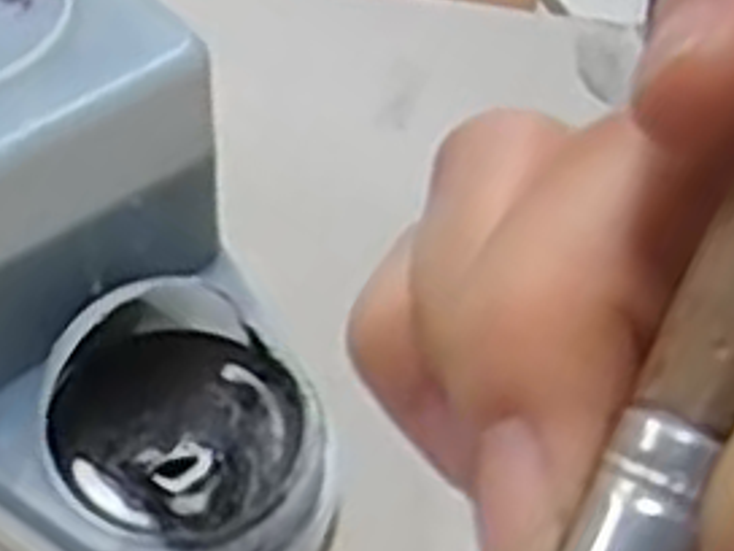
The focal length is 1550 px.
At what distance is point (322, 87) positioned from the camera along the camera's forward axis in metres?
0.511

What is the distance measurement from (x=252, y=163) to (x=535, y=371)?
0.372 m

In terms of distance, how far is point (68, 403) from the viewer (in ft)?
1.305

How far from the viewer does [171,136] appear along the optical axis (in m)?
0.382

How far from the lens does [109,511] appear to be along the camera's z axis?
377mm

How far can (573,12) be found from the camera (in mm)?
555

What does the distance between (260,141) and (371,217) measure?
4.8 centimetres

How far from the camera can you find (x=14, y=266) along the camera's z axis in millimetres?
374

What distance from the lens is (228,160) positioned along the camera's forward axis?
50.0 cm

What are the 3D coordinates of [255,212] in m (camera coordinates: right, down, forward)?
(-0.035, -0.020, 0.488)

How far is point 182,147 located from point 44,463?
8.4cm

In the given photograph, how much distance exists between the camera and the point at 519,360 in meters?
0.132

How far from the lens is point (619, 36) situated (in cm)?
54.2

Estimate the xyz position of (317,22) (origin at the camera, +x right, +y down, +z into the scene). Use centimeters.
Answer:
(-1.8, -8.9, 53.8)

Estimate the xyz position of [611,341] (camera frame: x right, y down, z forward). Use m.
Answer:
(0.021, 0.006, 0.133)
